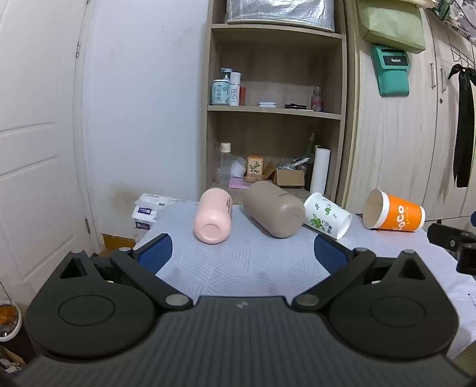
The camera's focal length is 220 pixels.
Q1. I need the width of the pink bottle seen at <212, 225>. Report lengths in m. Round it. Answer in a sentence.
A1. The pink bottle seen at <212, 225> has a width of 0.05 m.

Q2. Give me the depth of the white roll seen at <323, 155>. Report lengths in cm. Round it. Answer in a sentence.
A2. The z-distance from the camera to the white roll seen at <323, 155> is 78 cm.

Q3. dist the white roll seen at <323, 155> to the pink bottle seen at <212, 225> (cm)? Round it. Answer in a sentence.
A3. The straight-line distance between the white roll seen at <323, 155> and the pink bottle seen at <212, 225> is 60 cm.

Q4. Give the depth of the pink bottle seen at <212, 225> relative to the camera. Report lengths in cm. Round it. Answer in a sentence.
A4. The distance from the camera to the pink bottle seen at <212, 225> is 32 cm.

